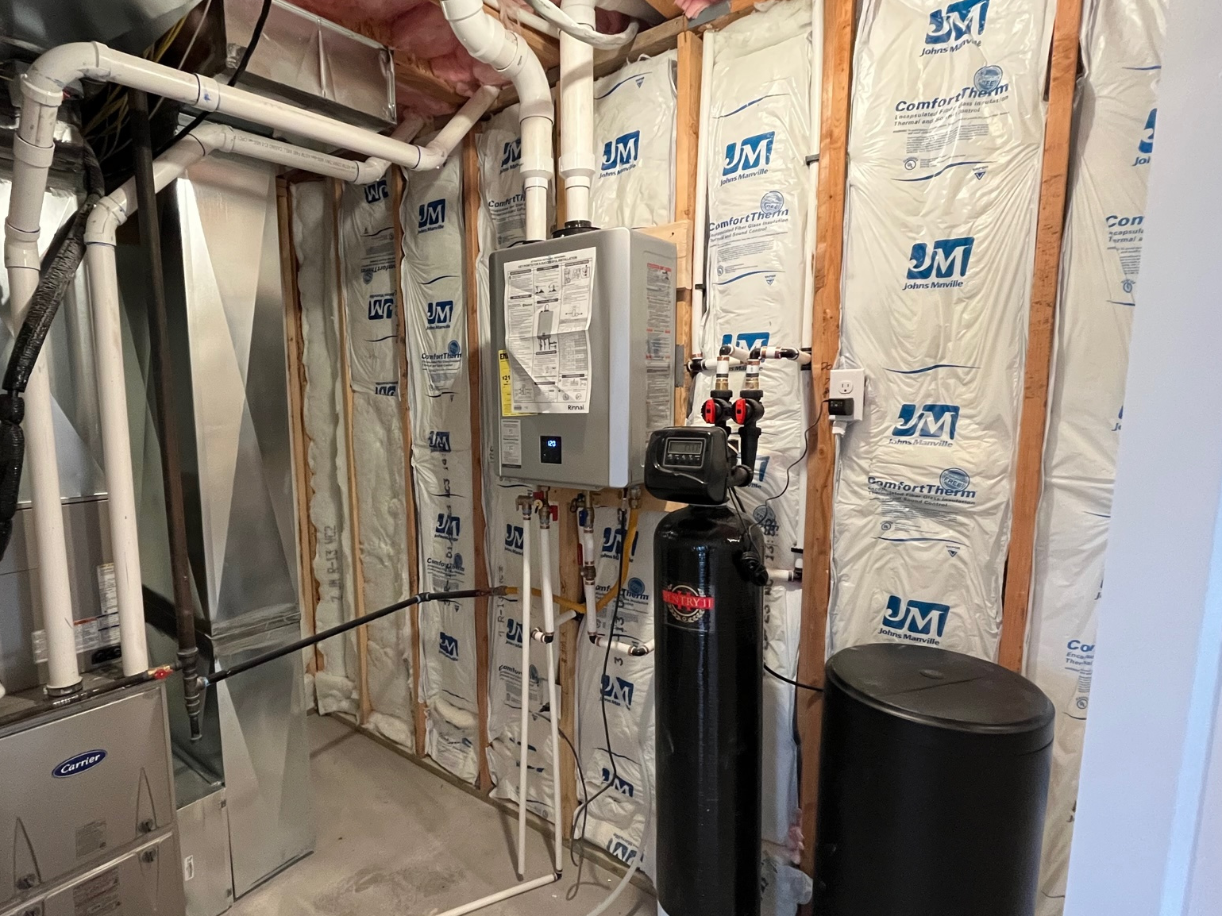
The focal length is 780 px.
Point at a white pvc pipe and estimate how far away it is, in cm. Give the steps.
Position in the image: (525, 698)
Edge pixels: (522, 876), (528, 502)
Size in the image = sqrt((528 - 522)^2 + (876 - 502)^2) = 374 px
Actual size ≈ 113.4 cm
Distance from the camera = focal length * actual size / size in the image = 780 * 113.4 / 374 = 236.5 cm
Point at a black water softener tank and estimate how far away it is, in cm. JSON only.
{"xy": [705, 781], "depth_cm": 185.5}
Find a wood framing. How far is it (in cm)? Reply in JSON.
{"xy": [821, 384], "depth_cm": 195.5}
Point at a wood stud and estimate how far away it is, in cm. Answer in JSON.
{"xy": [1048, 275], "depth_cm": 166.5}
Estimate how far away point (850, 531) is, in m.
1.97
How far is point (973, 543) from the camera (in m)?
1.81
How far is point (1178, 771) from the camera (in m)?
0.81
